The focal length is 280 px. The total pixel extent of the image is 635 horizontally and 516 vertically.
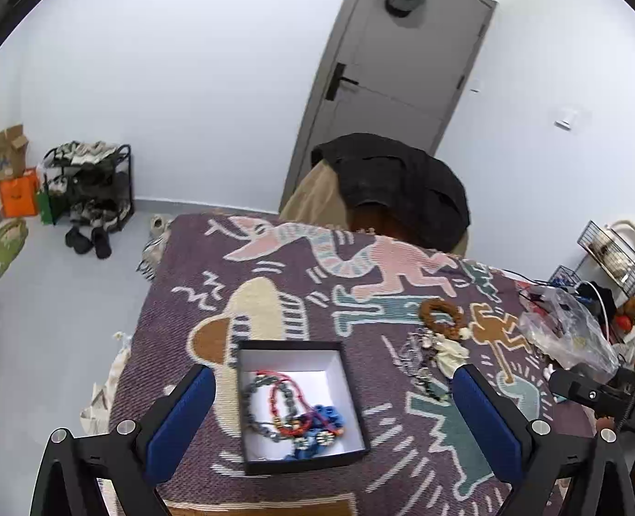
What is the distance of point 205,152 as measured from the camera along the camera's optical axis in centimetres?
153.4

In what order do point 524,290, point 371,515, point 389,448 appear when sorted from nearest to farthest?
point 371,515, point 389,448, point 524,290

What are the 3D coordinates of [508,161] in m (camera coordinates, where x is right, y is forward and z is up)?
(0.914, 1.097, 0.497)

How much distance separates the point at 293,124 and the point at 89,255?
1.40 m

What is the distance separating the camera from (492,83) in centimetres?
116.5

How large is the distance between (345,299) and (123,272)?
4.415 feet

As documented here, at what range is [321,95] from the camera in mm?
1416

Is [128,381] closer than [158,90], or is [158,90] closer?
[128,381]

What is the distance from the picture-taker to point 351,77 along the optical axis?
136.0cm

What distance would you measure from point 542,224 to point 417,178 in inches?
26.67

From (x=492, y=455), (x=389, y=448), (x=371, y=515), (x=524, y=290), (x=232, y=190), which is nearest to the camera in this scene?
(x=492, y=455)

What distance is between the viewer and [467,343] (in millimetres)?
405

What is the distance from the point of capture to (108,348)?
907 mm

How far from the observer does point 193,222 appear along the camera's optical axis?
0.44 meters

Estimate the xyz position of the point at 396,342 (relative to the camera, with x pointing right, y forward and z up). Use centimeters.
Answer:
(10.9, 37.0, -11.7)

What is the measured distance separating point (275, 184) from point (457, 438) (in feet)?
5.56

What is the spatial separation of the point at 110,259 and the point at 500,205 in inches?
80.49

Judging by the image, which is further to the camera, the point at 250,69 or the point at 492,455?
the point at 250,69

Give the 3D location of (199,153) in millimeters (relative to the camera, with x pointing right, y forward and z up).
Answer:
(-709, 1526, 642)

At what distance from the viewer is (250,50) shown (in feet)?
3.94

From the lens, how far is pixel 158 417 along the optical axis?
66mm

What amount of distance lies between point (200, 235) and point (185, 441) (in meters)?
0.40
